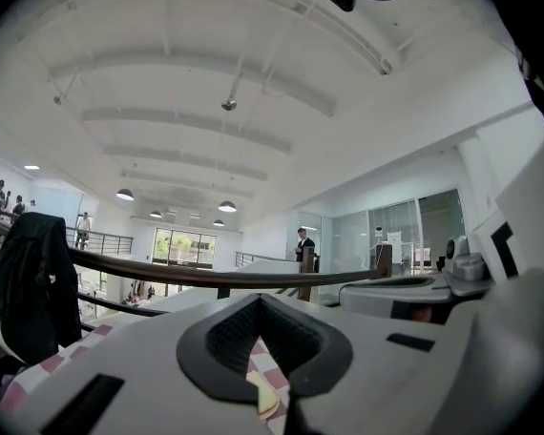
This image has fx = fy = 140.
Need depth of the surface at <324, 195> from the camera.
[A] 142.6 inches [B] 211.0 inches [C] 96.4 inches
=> C
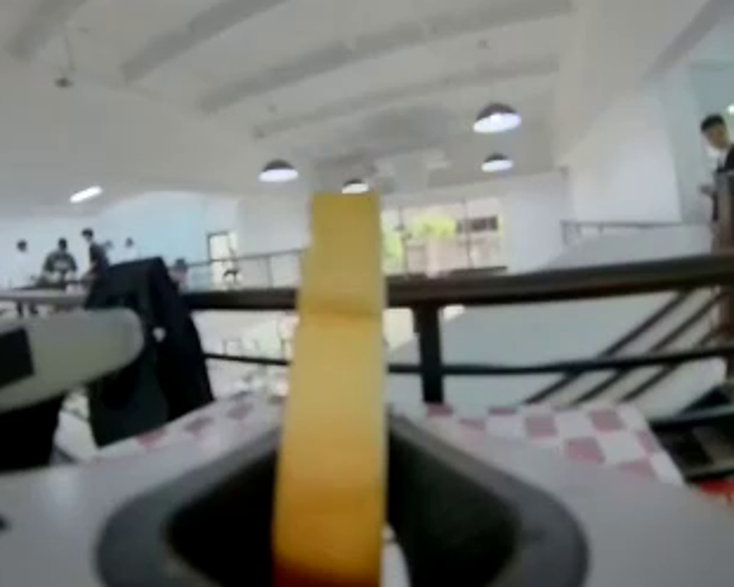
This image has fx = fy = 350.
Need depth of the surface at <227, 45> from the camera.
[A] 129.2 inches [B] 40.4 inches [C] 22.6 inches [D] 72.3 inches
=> A
